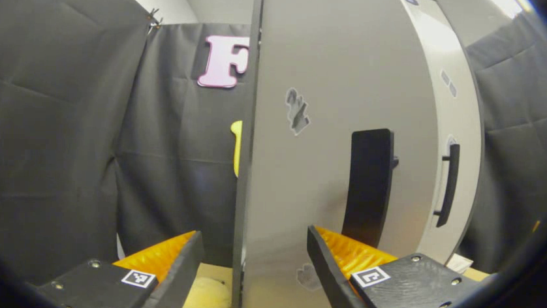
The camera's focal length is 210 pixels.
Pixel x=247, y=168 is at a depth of 32.4 cm.
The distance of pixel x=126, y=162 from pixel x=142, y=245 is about 45.6 cm.
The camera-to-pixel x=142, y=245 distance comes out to 75.8 cm.
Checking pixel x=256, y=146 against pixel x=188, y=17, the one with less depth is pixel x=256, y=146.
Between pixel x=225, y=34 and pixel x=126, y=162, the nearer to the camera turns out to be pixel x=126, y=162.
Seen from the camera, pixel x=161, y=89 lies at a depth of 81.8 cm.
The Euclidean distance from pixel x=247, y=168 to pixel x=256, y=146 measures 4.1 cm.
